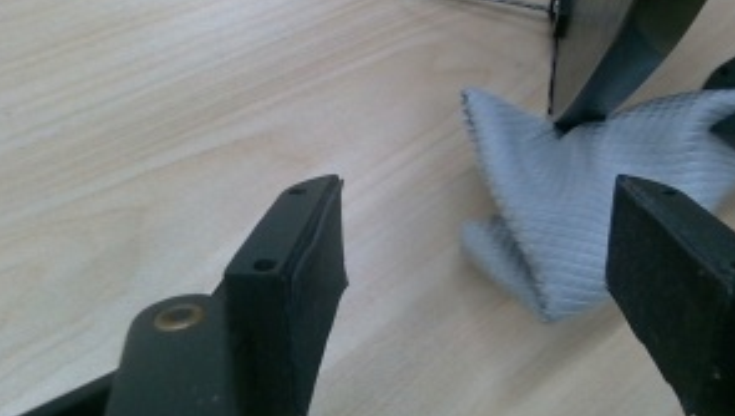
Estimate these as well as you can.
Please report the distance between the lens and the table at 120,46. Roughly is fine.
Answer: 20 cm
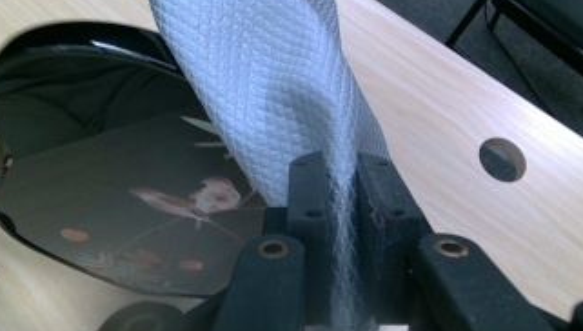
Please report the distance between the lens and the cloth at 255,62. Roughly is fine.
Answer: 11 cm
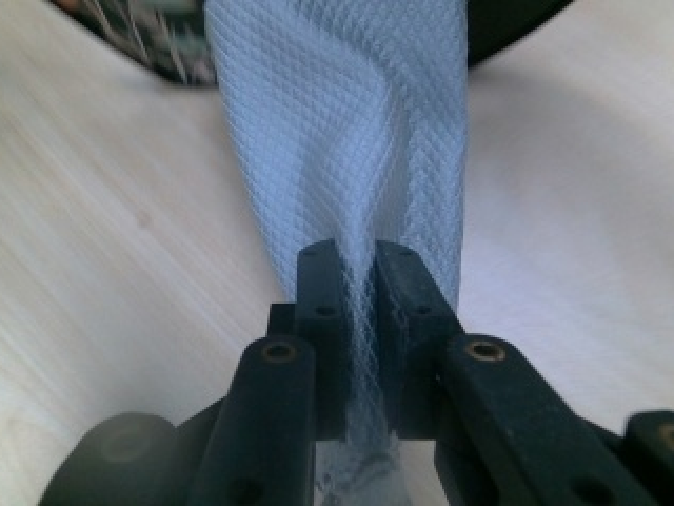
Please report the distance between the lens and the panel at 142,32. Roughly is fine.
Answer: 15 cm
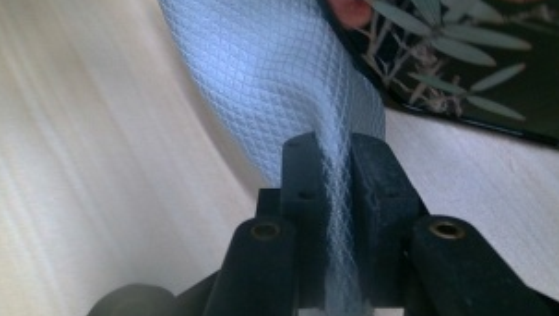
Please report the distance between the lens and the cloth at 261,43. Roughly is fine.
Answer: 11 cm
